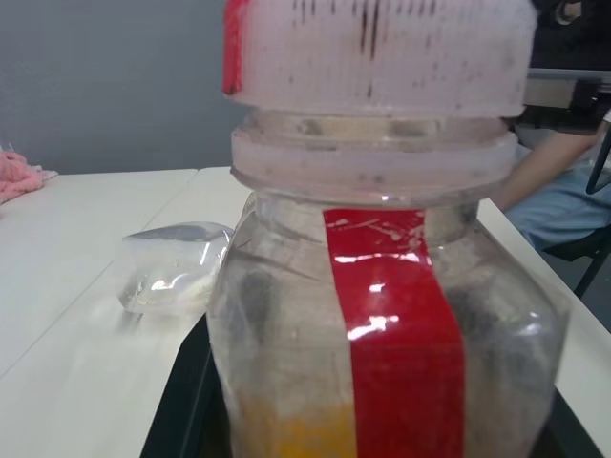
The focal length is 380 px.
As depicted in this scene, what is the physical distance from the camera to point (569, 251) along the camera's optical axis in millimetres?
991

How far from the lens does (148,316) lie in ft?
0.953

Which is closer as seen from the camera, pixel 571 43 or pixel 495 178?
pixel 495 178

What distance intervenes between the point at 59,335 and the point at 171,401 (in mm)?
284

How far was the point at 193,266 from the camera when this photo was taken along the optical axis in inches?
10.80

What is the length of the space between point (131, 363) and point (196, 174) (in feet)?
1.450

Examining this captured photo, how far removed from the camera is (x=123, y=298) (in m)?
0.281

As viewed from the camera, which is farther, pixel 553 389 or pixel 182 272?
pixel 182 272

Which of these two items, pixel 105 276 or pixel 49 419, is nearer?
pixel 49 419

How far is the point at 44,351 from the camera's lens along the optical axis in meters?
0.271

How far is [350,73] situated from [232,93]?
2.2 cm

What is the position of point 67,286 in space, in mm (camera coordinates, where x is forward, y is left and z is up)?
(345, 218, -50)

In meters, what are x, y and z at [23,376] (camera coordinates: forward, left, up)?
(0.252, 0.189, -0.097)

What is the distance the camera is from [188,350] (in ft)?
0.225

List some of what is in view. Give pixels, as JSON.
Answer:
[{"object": "wine glass", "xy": [174, 273]}, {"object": "person", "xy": [563, 182]}]

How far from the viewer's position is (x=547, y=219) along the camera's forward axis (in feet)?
3.047

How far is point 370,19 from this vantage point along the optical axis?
2.39 inches
